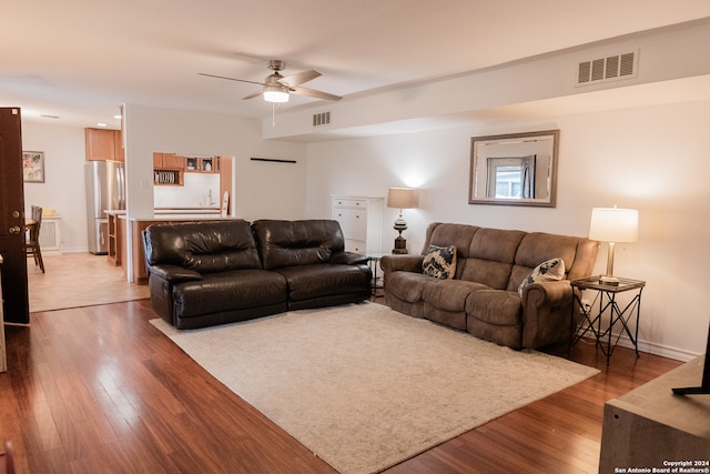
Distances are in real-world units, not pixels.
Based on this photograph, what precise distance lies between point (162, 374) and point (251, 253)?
80.0 inches

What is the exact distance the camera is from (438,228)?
17.6 ft

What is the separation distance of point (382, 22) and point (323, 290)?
9.30ft

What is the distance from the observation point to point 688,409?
144cm

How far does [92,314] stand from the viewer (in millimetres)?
4773

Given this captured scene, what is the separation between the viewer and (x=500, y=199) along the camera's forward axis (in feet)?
16.5

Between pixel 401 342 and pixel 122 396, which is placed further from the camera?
pixel 401 342

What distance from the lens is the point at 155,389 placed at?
3.05 meters

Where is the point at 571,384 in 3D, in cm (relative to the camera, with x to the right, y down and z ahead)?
(151, 103, 324)

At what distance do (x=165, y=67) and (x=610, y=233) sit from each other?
4.06m

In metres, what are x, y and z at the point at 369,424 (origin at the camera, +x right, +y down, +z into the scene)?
(0.09, 1.07, 2.64)

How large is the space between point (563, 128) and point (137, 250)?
5390mm

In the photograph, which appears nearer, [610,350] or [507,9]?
[507,9]

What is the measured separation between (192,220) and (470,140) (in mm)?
3942

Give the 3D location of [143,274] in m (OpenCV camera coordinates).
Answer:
(-2.87, 0.51, 6.32)

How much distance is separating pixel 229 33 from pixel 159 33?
0.50 meters

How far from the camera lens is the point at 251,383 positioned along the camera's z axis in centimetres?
316

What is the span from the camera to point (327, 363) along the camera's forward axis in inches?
139

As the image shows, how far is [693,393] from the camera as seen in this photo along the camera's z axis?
1.50 m

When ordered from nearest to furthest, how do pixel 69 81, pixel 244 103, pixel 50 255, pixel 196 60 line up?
1. pixel 196 60
2. pixel 69 81
3. pixel 244 103
4. pixel 50 255

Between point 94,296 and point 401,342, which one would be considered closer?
point 401,342

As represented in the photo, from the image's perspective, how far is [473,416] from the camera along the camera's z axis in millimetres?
2754

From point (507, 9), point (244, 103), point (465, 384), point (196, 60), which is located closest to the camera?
point (507, 9)
